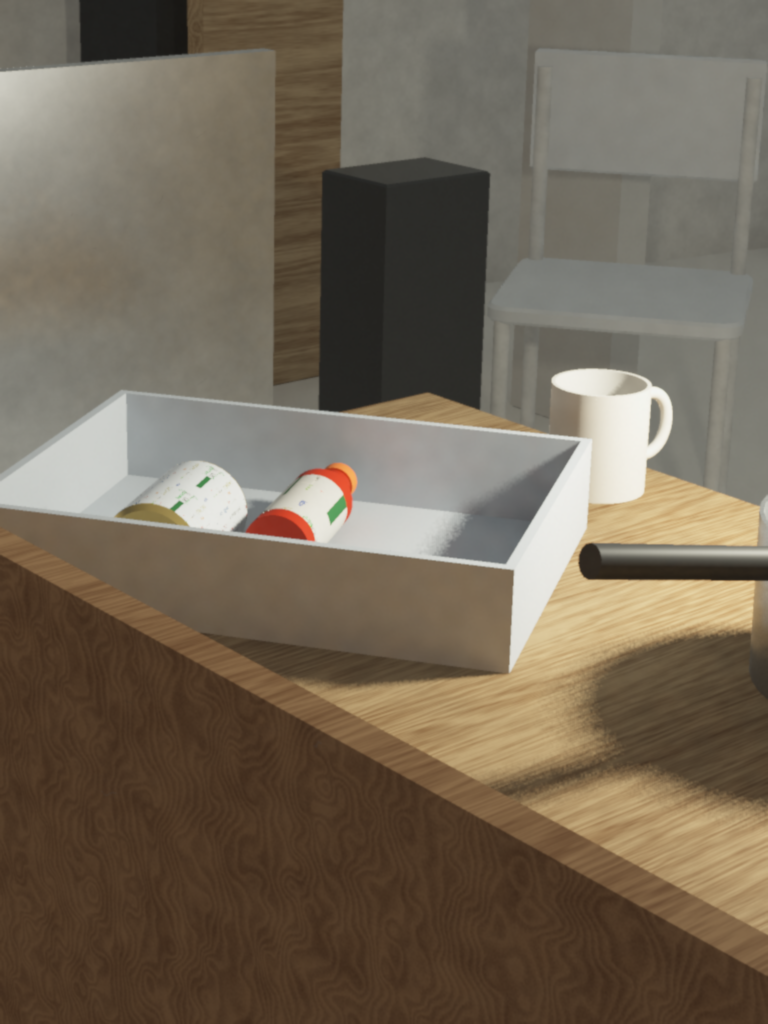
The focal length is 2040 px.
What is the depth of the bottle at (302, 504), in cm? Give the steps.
Physical size ≈ 5.0 cm
Edge pixels: (286, 488), (332, 535)
Size in pixels = √((332 - 286)² + (535 - 488)²) = 66 px
Distance = focal length · physical size / size in pixels = 2040 · 5.0 / 66 = 154.5 cm
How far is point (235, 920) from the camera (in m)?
0.903
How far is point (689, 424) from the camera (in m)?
4.457
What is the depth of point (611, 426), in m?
1.678
